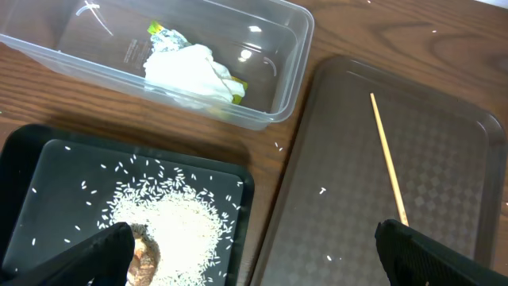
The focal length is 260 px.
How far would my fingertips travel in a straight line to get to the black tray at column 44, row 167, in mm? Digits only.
331
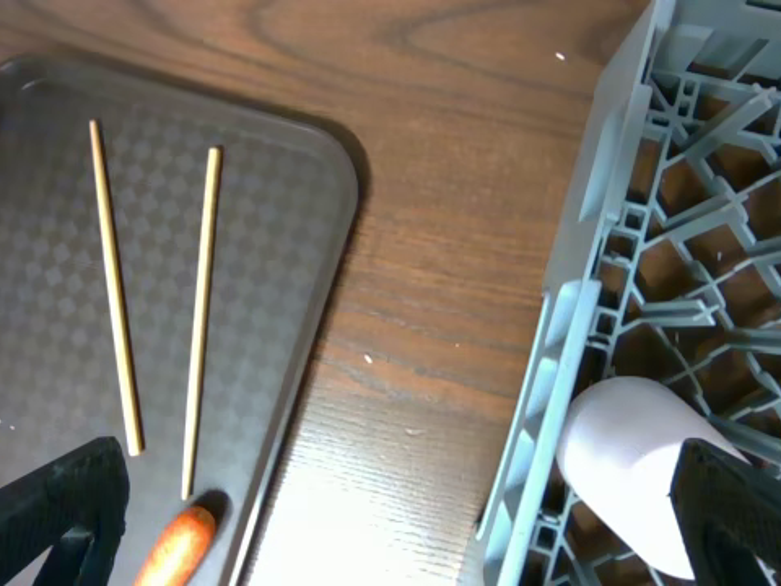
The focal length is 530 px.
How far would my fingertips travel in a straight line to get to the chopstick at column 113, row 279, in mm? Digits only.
352
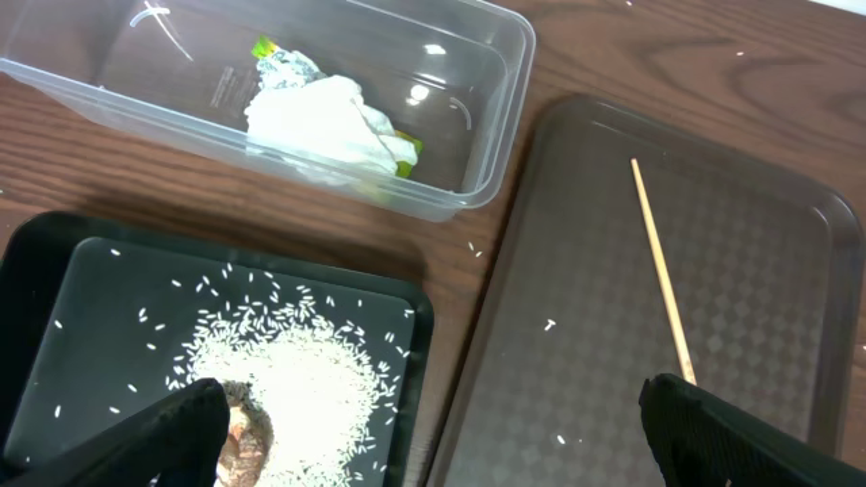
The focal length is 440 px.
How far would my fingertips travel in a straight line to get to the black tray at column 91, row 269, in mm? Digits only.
327
